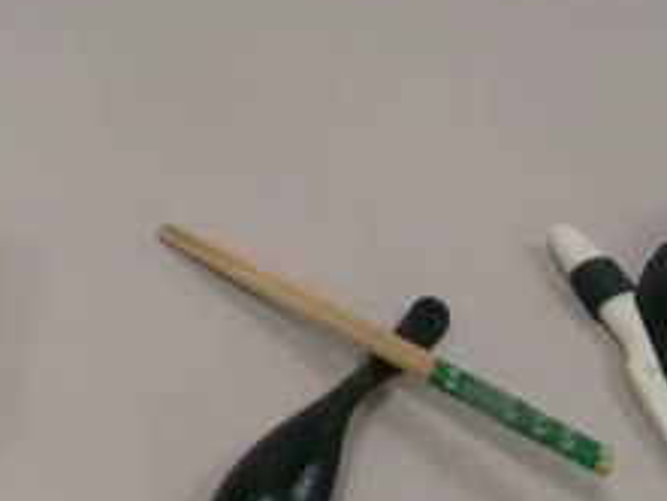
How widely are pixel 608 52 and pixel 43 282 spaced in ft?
1.37

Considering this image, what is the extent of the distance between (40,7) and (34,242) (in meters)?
0.28

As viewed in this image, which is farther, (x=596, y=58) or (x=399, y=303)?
(x=596, y=58)

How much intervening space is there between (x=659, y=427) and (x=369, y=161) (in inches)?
8.85

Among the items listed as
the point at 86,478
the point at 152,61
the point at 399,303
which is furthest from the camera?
the point at 152,61

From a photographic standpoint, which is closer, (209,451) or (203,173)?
(209,451)

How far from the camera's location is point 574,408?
41.9 cm

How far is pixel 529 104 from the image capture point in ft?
2.06

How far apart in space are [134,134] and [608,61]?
313 millimetres

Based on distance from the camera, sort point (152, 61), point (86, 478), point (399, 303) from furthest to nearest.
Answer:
point (152, 61) > point (399, 303) > point (86, 478)

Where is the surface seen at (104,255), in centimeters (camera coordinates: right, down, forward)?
(-11.3, 0.3, 47.9)

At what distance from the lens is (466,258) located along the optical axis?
49.8cm

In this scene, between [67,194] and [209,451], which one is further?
[67,194]

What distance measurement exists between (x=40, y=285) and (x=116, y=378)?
0.245 ft

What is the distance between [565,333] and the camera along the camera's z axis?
18.04 inches

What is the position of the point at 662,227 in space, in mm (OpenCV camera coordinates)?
(162, -10, 531)

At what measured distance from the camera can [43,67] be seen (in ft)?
2.07

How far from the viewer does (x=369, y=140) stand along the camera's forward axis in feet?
1.92

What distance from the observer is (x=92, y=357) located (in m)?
0.42

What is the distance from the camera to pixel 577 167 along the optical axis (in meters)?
0.57

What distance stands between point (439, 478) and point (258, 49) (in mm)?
370

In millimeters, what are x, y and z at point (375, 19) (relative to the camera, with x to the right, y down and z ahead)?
(25, -157, 716)

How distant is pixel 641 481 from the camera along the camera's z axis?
39.1 cm
